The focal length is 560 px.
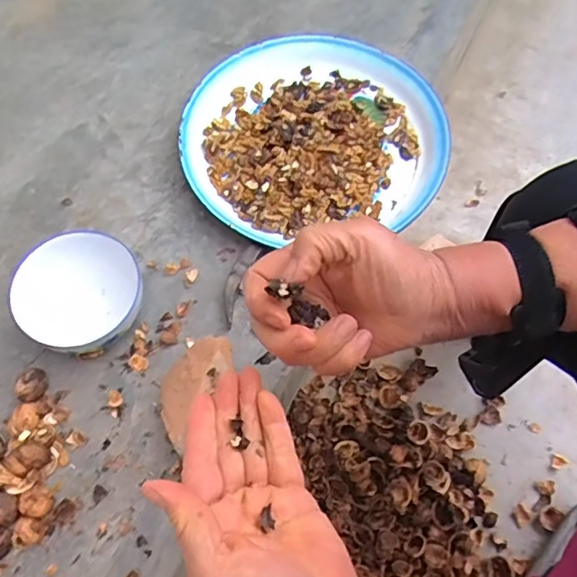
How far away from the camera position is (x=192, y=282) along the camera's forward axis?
27.08 inches

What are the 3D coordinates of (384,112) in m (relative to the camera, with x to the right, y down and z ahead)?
(0.135, -0.249, 0.794)

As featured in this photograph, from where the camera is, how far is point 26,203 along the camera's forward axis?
29.37 inches

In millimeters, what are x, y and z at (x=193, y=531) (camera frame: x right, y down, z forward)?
(-46, 118, 269)

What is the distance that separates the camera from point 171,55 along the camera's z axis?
33.37 inches

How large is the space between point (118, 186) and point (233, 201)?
0.539 ft

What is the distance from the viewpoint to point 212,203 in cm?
71.7

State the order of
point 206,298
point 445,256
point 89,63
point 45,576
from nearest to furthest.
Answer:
1. point 445,256
2. point 45,576
3. point 206,298
4. point 89,63

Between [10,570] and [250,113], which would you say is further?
[250,113]

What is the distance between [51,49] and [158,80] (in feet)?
0.611

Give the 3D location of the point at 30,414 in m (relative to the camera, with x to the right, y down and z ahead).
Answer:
(-0.279, 0.136, 0.599)

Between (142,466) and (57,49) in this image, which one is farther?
(57,49)

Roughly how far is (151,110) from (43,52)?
0.708 ft

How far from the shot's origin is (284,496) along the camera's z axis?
32.0 centimetres

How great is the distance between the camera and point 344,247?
303 millimetres

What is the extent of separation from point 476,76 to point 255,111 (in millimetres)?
511

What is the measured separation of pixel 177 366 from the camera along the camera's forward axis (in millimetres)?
615

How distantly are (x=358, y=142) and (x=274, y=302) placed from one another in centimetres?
48.8

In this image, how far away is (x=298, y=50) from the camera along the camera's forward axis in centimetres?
81.7

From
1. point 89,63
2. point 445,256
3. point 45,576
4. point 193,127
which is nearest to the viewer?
point 445,256

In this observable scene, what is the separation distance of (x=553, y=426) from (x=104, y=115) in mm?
795

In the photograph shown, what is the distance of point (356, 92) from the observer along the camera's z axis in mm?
807

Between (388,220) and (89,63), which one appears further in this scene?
(89,63)
